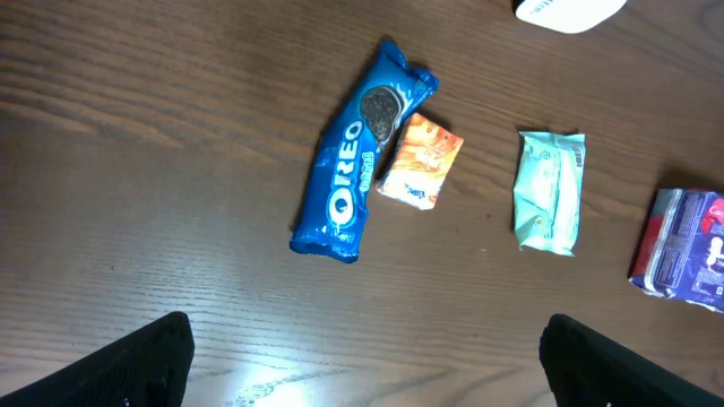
[INFO] nearest pick (point 477,205, point 54,315): point 54,315
[INFO] nearest pick (point 406,329, point 22,96): point 22,96
[INFO] nearest pick (point 507,17, point 249,274): point 249,274
[INFO] distance from camera to point 396,245 (cm): 34.9
[INFO] true distance point 54,315 to point 507,17 (cm): 47.2
[INFO] true distance point 396,245 to point 406,329 (cm): 8.5
